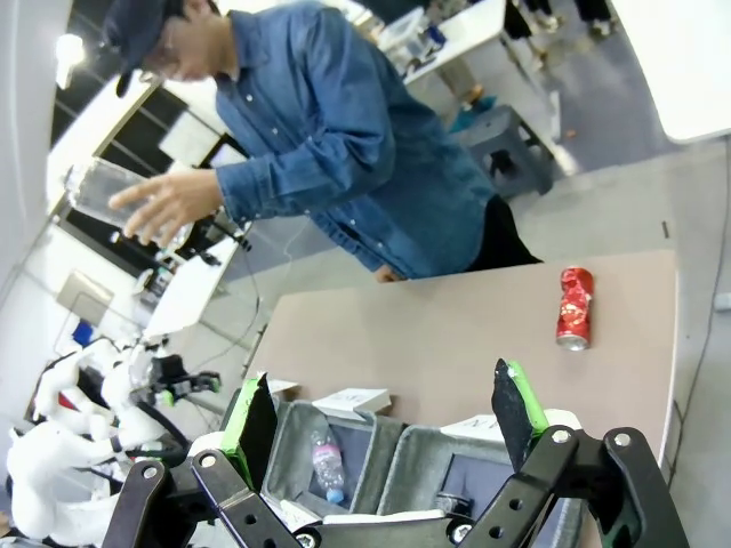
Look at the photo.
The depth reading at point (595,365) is 21.5 inches.
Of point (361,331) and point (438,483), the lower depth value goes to point (438,483).
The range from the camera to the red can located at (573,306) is 23.0 inches.
